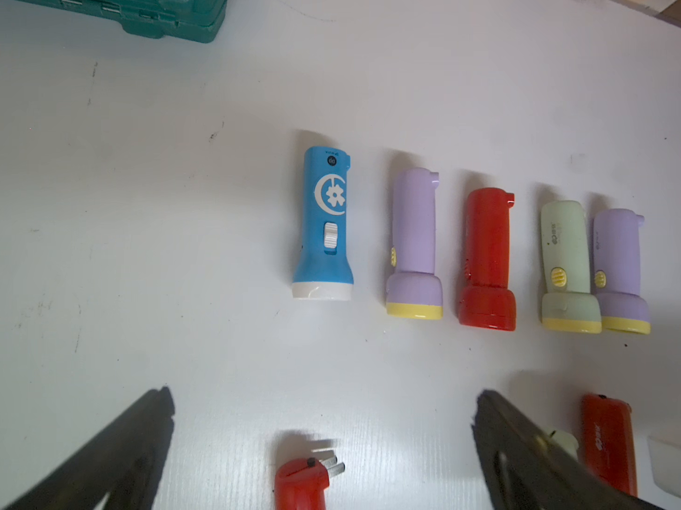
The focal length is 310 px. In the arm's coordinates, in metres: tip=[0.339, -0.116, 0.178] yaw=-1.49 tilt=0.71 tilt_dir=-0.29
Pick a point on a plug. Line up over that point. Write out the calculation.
Plug: pixel (304, 476)
Where the gripper would land: (262, 335)
Offset right in the picture ≈ 0.032 m
Offset up in the picture ≈ -0.093 m
Picture right, in the arm's axes = (cos(yaw), sin(yaw)) = (cos(-1.49), sin(-1.49)) = (0.081, -0.997)
Picture up, in the arm's axes = (-sin(yaw), cos(yaw)) = (0.997, 0.081)
Move = offset right × picture right + offset up × picture up = 0.032 × (0.081, -0.997) + (-0.093) × (0.997, 0.081) = (-0.090, -0.039) m
New position = tip + move = (0.339, -0.116) + (-0.090, -0.039) = (0.249, -0.155) m
Length of the move = √((-0.090)² + (-0.039)²) = 0.098 m
Lined up before moving (within 0.02 m)? 0.098 ≥ 0.02, so no
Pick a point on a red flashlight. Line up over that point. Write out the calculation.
Red flashlight: pixel (487, 309)
Where the gripper would land: (262, 335)
Offset right in the picture ≈ 0.185 m
Offset up in the picture ≈ 0.019 m
Picture right, in the arm's axes = (cos(yaw), sin(yaw)) = (cos(-1.49), sin(-1.49)) = (0.081, -0.997)
Picture up, in the arm's axes = (-sin(yaw), cos(yaw)) = (0.997, 0.081)
Move = offset right × picture right + offset up × picture up = 0.185 × (0.081, -0.997) + 0.019 × (0.997, 0.081) = (0.034, -0.183) m
New position = tip + move = (0.339, -0.116) + (0.034, -0.183) = (0.373, -0.299) m
Length of the move = √(0.034² + (-0.183)²) = 0.186 m
Lined up before moving (within 0.02 m)? 0.186 ≥ 0.02, so no
